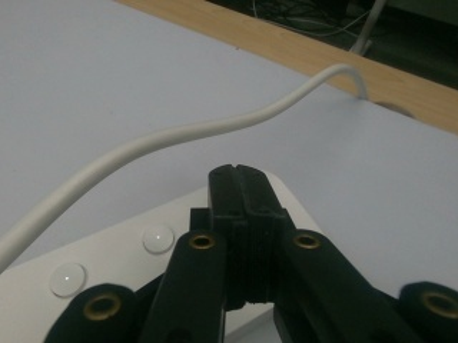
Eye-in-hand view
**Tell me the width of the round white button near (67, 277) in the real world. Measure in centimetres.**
1.5

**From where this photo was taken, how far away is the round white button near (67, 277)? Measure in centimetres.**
13.4

